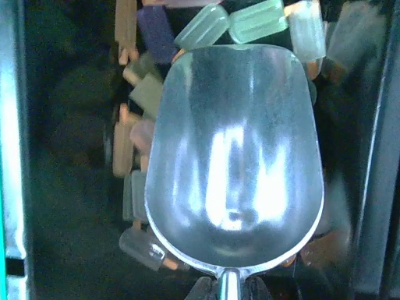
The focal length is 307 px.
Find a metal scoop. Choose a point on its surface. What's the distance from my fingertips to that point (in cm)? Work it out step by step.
Where the fingertips would meet: pixel (231, 294), depth ~ 9.5 cm
Metal scoop: pixel (235, 155), depth ~ 11.1 cm
Ahead = object depth - fingertip depth = 11.1 - 9.5 = 1.6 cm
Right of the fingertips ~ 0.1 cm
Down from the fingertips ~ -4.5 cm
Total distance = sqrt(ahead**2 + right**2 + down**2) = sqrt(1.6**2 + 0.1**2 + (-4.5)**2) = 4.8 cm
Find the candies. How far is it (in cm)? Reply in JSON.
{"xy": [235, 21], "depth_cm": 13.9}
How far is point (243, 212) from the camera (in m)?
0.11
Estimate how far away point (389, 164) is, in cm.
8.3
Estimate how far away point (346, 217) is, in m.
0.10
